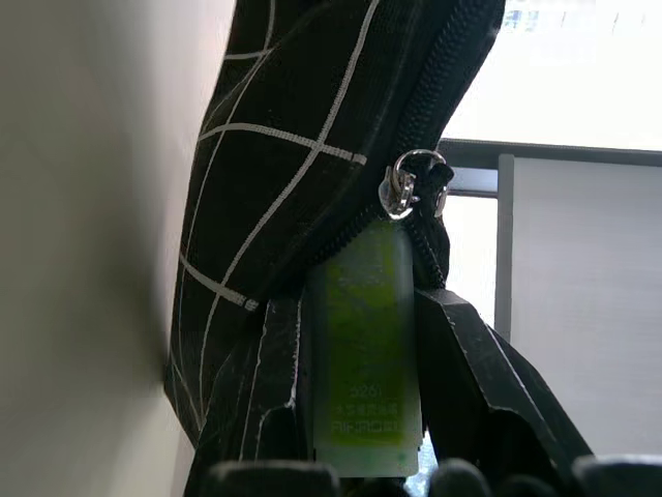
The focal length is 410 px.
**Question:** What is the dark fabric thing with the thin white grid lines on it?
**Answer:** A zippered pouch

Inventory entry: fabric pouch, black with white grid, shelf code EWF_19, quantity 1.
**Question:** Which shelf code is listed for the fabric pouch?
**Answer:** EWF_19

**Question:** How do the spot seen at [362, 341] and the surface at [506, 226] compare, which is closer to the camera? Format: JSON
**Answer:** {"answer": "spot seen at [362, 341]"}

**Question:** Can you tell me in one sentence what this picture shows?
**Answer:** A black gripper holds a translucent green object with raised lettering next to a dark zippered pouch with white grid lines, with a pale surface on one side and a bright background on the other.

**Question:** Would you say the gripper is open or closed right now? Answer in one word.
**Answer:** Closed

**Question:** Is the zipper slider seen at [409, 186] less than 20 cm out from the lens? Format: JSON
**Answer:** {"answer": true}

